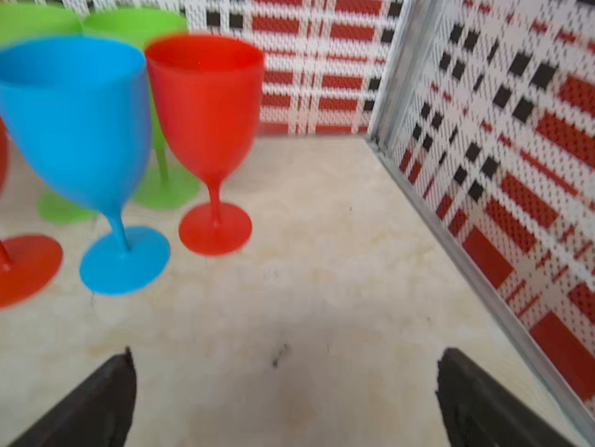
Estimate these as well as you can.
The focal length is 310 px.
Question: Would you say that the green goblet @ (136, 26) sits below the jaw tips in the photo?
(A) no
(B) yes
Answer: A

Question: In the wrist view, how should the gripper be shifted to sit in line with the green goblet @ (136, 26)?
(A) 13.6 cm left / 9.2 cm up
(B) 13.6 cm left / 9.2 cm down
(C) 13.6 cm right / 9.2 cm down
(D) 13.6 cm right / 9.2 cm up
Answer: A

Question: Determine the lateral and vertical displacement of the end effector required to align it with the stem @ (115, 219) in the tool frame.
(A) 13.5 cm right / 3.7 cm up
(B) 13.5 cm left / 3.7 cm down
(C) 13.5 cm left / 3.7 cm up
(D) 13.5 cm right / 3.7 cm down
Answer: B

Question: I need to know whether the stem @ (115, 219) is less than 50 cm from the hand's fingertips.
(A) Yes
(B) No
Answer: A

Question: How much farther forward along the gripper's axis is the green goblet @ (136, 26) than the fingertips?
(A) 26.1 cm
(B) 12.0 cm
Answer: A

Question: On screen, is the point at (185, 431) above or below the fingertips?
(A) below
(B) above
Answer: A

